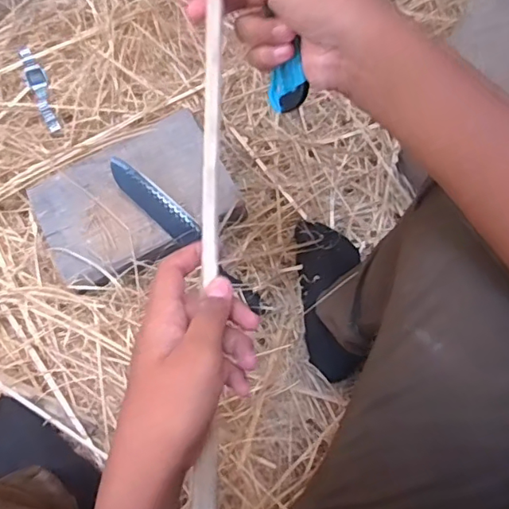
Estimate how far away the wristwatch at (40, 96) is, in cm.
86.0
